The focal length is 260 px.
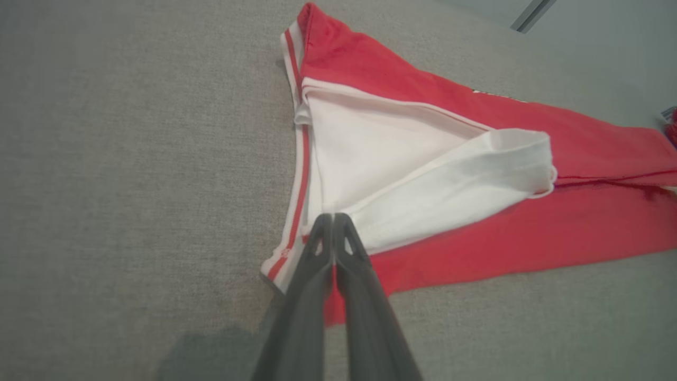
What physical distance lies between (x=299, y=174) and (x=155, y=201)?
7.1 centimetres

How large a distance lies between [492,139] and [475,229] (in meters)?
0.06

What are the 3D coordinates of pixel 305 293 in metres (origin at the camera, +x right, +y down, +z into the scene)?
(-0.009, 0.025, 0.071)

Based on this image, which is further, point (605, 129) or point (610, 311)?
point (605, 129)

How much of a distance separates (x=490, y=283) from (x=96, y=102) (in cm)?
25.0

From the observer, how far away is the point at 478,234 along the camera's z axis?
0.542 ft

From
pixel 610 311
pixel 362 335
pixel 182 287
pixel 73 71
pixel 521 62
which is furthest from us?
pixel 521 62

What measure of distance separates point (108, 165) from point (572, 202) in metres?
0.31

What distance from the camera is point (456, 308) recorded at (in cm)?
15.0

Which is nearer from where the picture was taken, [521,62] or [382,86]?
[382,86]

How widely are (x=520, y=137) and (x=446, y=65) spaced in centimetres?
14.3

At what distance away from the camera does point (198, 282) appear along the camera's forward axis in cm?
11.4

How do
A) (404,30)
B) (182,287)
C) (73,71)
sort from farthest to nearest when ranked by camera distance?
(404,30) → (73,71) → (182,287)

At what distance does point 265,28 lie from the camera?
194 millimetres

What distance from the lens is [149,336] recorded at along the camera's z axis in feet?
0.33

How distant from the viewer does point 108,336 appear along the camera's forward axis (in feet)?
0.32

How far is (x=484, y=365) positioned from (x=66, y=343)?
0.20m

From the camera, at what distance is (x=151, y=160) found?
0.13 metres

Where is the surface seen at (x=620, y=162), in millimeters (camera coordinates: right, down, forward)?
(264, -38, 231)

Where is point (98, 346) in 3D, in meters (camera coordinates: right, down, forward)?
(-0.093, 0.056, 0.095)

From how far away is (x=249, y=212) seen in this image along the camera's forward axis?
0.13 metres

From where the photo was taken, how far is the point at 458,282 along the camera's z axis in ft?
0.51

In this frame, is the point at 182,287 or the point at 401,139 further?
the point at 401,139
